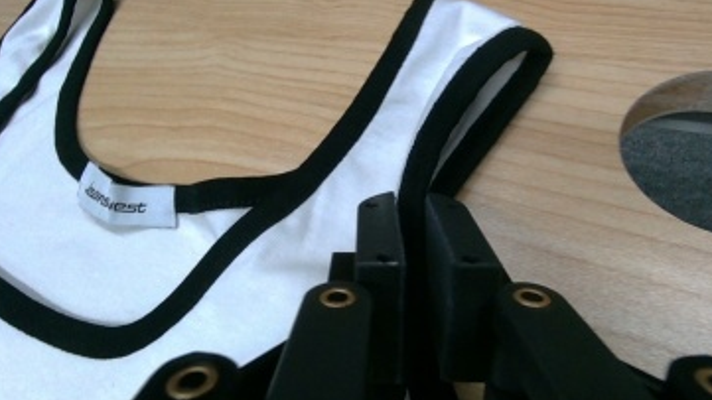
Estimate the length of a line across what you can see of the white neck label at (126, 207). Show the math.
Actual span ≈ 1.4 cm
Endpoints: (121, 225), (133, 185)
Apparent span = √((133 - 121)² + (225 - 185)²) = 42 px
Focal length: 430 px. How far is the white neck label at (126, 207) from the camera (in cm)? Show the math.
Distance = focal length · actual span / apparent span = 430 · 1.4 / 42 = 14.3 cm
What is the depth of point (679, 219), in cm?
10.0
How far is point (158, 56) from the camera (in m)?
0.20
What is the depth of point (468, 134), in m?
0.11
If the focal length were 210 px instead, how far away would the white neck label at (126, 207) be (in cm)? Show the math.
Distance = focal length · actual span / apparent span = 210 · 1.4 / 42 = 7.0 cm
